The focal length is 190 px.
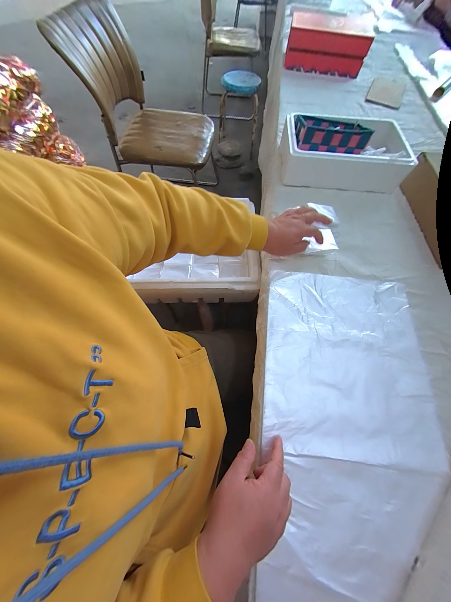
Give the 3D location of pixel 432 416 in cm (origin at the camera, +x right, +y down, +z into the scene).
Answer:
(35.8, 19.9, 32.8)

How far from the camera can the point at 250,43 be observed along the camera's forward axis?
1287 millimetres

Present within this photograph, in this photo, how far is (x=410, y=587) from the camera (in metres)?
0.247

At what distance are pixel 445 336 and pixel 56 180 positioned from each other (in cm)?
65.7

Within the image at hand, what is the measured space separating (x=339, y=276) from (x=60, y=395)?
488 millimetres

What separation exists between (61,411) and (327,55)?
4.410ft

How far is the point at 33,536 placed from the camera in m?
0.123

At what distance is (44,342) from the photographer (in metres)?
0.135

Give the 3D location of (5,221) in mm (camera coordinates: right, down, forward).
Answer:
(-143, -52, 124)

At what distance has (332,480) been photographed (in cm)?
29.4

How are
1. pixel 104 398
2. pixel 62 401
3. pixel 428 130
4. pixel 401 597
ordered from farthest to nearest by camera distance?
pixel 428 130 > pixel 401 597 > pixel 104 398 > pixel 62 401

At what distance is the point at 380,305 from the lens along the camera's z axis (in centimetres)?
40.5

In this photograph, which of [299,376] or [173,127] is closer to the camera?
[299,376]

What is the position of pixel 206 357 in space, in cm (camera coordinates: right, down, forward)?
(-3.9, 11.8, 39.5)

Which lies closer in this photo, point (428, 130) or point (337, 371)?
point (337, 371)

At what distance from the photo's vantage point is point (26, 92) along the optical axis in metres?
0.940

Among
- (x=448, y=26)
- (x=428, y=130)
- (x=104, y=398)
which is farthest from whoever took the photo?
(x=448, y=26)

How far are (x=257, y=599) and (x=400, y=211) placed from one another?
2.605ft

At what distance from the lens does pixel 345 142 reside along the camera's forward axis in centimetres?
49.6

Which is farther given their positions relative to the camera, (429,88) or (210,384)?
(429,88)

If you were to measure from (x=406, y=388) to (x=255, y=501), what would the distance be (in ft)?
1.056

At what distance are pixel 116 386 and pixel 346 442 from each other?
1.189 ft

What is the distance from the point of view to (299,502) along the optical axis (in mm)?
285
